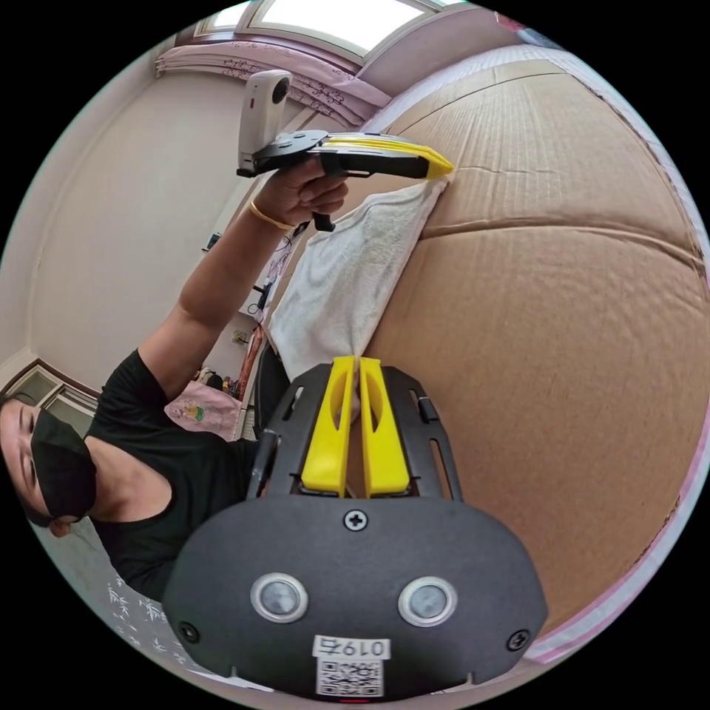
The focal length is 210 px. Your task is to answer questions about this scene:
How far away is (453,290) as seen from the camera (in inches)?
5.97

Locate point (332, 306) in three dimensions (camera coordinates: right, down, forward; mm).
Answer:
(-36, -81, 310)

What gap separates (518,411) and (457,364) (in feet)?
0.17

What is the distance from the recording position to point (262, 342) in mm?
1268

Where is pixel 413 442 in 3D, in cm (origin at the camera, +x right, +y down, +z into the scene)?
(2.1, 3.1, 7.1)

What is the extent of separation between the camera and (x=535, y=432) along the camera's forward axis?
0.08m

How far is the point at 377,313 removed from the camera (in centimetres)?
21.4

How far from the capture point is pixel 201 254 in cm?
127.0

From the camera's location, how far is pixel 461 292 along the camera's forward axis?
146 mm

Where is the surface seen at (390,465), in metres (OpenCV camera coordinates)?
(0.012, 0.036, 0.064)

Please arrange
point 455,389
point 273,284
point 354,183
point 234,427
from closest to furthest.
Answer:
point 455,389
point 354,183
point 273,284
point 234,427

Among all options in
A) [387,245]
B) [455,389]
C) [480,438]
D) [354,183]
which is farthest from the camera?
[354,183]

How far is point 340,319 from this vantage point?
27.6cm

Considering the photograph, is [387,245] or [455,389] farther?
[387,245]

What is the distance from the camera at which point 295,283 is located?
0.58m

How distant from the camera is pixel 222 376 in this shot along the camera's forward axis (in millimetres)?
1683

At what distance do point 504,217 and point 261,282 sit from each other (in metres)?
1.58

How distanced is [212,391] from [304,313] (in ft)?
4.18

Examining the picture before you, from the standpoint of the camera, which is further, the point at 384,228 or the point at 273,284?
the point at 273,284

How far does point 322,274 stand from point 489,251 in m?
0.35

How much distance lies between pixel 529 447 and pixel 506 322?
0.254ft

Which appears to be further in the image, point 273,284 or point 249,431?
point 249,431

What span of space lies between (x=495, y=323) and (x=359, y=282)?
0.18 meters
